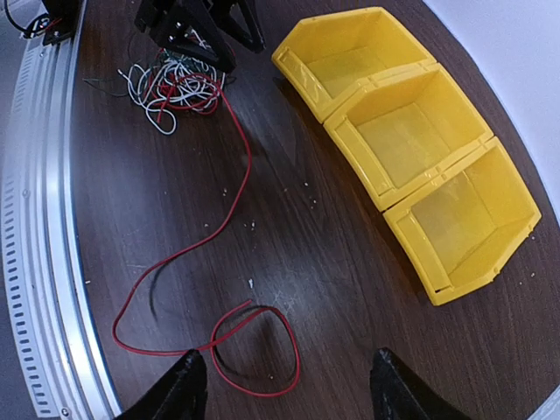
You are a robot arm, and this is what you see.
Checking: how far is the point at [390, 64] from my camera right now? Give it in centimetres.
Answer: 38.8 centimetres
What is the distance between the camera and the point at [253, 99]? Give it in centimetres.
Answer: 36.2 centimetres
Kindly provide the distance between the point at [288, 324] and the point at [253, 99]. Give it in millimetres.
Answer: 271 millimetres
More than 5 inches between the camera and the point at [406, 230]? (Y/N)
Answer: Y
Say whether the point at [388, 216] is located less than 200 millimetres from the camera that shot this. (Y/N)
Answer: N
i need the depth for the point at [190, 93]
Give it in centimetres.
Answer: 34.4 centimetres
